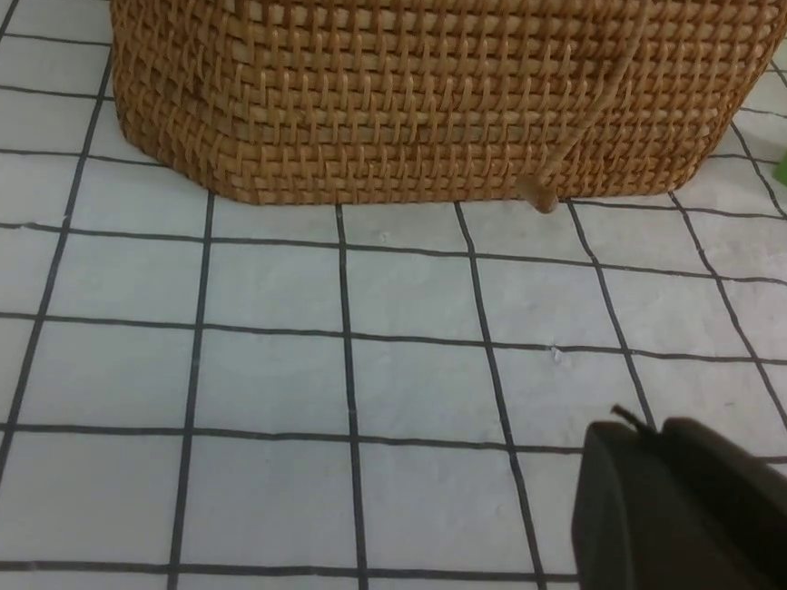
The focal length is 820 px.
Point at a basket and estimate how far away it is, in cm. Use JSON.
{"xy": [433, 63], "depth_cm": 27.8}
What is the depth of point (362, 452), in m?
0.24
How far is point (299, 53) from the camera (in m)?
0.27
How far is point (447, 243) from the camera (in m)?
0.31
